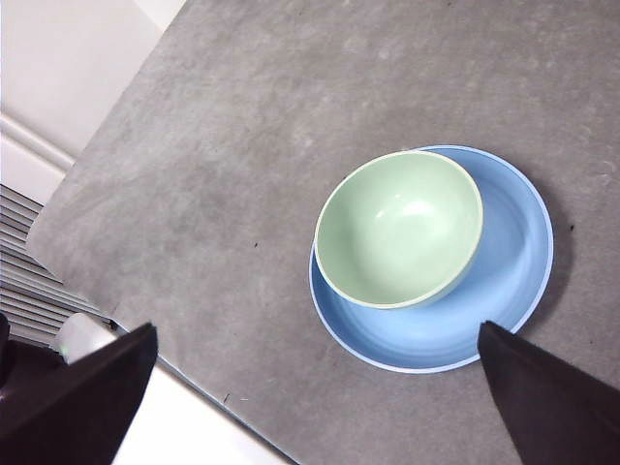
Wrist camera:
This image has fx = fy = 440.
Query: How far are the gripper fingertips from the green bowl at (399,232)? Use a full sentence.
Result: The distance separating the green bowl from the fingertips is 283 mm.
Query: From the wrist camera, does the blue plate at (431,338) show up left or right of the gripper? Use a full sentence.
Result: Aligning the TCP with the blue plate requires a shift to the right.
Query: How much up-down offset separates the blue plate from the TCP's approach line in the tool frame? Use a full sentence.
Result: Aligning the fingers with the blue plate, as seen in the wrist camera, takes a vertical move of 128 mm down.
Query: For this image, determine the depth of the blue plate. Use a full sentence.
Result: The blue plate is at a depth of 339 mm.
